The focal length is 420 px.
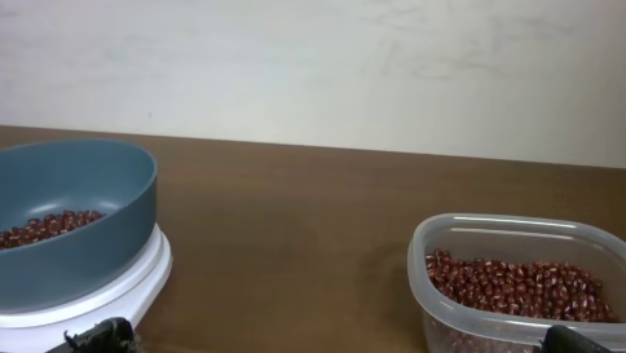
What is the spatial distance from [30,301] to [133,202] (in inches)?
3.51

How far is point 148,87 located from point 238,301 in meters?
0.422

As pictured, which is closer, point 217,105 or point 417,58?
point 417,58

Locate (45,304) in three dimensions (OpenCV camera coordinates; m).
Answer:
(-0.177, 0.085, 0.287)

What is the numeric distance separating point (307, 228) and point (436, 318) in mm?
220

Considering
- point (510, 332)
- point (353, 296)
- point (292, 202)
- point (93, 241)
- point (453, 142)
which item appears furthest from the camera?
point (453, 142)

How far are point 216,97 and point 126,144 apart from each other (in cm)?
27.3

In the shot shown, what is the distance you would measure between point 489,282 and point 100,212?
34.1 centimetres

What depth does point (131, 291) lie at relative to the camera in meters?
0.326

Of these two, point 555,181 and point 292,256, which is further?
point 555,181

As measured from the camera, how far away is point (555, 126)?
0.560 m

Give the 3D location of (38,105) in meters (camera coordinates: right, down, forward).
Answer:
(-0.432, -0.112, 0.692)

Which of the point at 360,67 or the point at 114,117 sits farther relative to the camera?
the point at 114,117

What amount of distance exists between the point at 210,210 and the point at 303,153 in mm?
186

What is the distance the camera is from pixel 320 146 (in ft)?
2.086

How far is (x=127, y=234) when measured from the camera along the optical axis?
301mm

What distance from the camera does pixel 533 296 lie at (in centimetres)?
28.8

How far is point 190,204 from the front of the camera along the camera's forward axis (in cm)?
48.9

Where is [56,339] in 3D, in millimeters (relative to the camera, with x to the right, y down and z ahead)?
(-171, 109, 287)

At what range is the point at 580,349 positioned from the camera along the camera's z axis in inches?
2.99

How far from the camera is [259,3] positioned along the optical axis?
1.844 ft

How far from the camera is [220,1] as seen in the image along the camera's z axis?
57.1 centimetres

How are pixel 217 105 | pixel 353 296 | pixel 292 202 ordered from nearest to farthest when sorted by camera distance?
pixel 353 296, pixel 292 202, pixel 217 105
